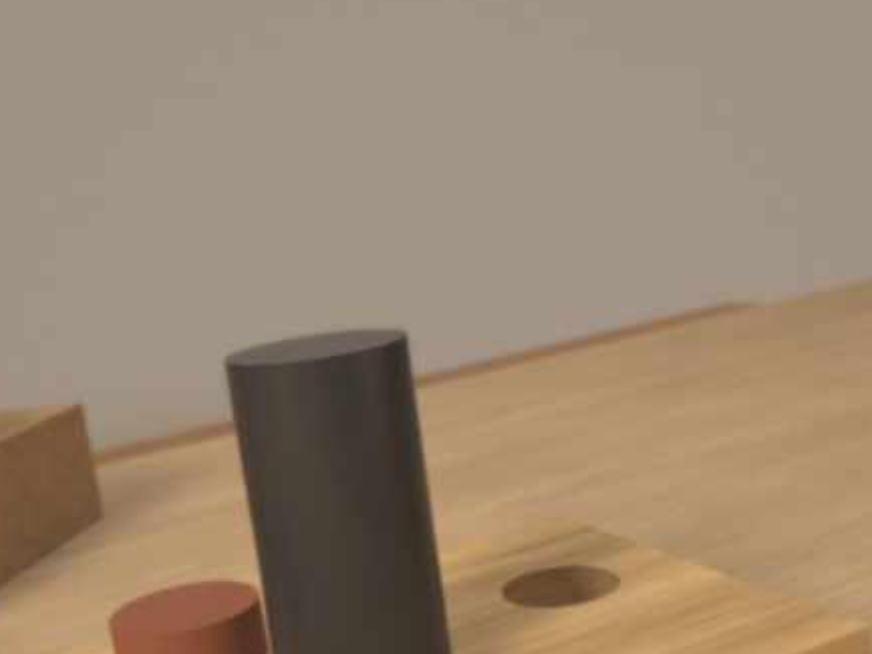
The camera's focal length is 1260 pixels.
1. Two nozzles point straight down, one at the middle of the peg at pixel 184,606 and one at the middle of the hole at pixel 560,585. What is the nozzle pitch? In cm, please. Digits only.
8.1
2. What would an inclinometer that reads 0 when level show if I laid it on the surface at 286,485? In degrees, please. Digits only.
90
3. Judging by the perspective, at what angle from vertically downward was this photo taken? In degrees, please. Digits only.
83
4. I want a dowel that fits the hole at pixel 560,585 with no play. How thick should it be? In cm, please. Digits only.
2.6
